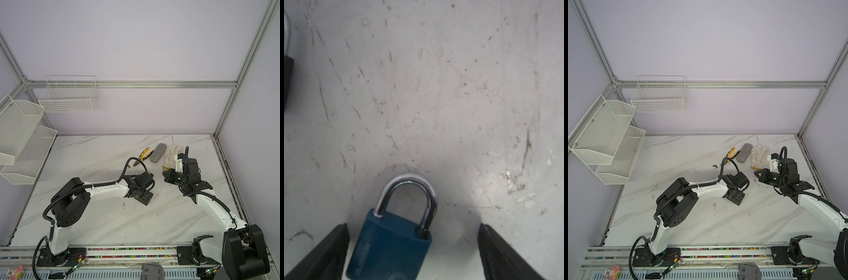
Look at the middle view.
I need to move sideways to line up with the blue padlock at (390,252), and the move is 1.2 centimeters left.
